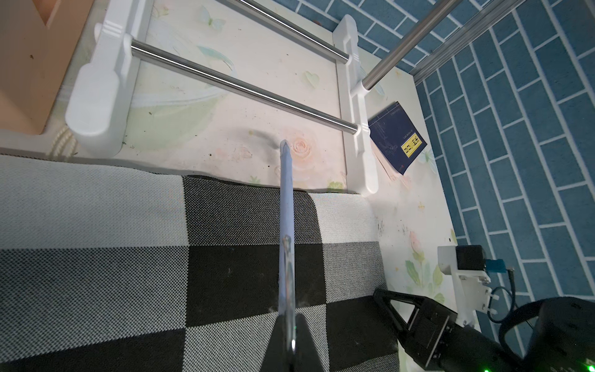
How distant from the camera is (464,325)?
0.862 feet

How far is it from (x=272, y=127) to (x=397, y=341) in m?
0.36

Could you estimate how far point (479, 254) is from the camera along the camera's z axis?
247mm

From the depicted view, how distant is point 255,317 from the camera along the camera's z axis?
232 millimetres

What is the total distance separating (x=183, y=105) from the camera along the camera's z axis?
0.911ft

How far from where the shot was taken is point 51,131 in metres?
0.21

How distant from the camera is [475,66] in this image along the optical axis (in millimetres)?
535

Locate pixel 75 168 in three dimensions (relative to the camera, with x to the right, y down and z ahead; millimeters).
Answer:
(-203, -28, 196)

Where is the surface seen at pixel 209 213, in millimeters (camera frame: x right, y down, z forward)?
(-93, 15, 239)

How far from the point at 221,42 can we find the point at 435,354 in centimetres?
49.1

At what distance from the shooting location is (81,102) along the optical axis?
192mm

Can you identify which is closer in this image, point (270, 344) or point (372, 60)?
point (270, 344)

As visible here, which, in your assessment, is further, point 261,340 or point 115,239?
point 261,340

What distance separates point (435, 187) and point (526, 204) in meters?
0.17

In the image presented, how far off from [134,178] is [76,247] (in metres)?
0.07

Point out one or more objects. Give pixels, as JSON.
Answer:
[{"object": "hanger", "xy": [286, 209]}]

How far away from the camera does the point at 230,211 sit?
0.824 feet

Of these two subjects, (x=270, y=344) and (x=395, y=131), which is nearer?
(x=270, y=344)
